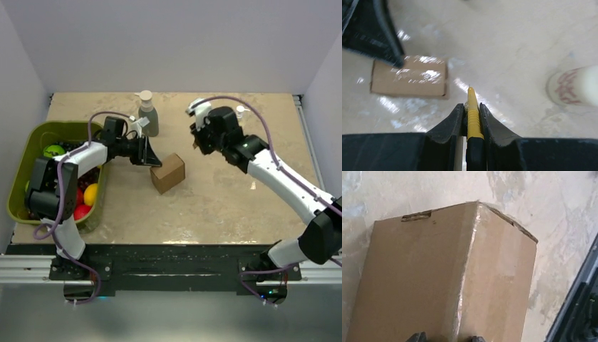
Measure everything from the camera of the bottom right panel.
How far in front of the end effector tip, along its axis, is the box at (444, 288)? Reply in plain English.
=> To be level with the box at (444, 288), the gripper must still advance 0.018m.
